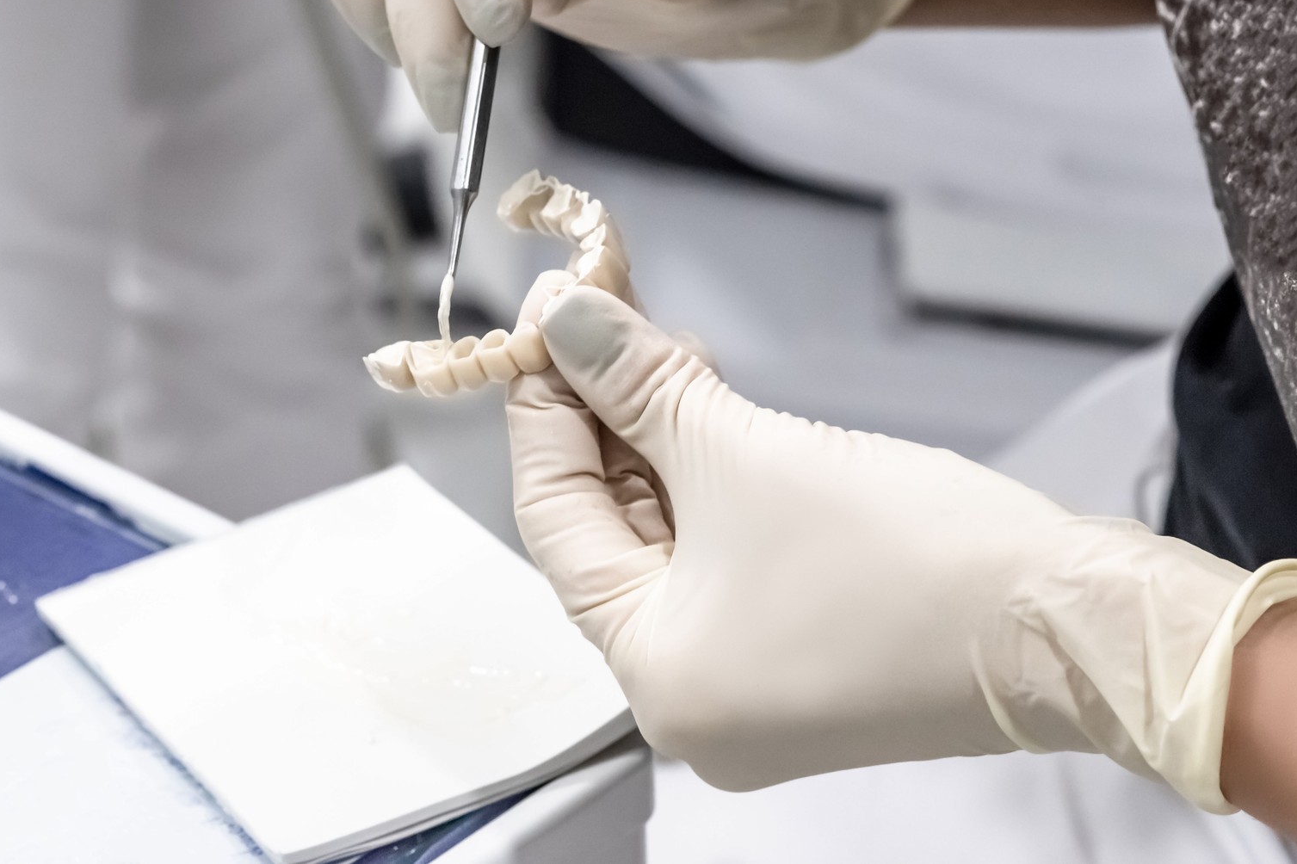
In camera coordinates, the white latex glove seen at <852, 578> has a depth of 0.537 m.
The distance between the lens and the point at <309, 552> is 0.614 m.
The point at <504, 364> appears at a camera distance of 0.581 m.
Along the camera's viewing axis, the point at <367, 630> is 0.585 m out.
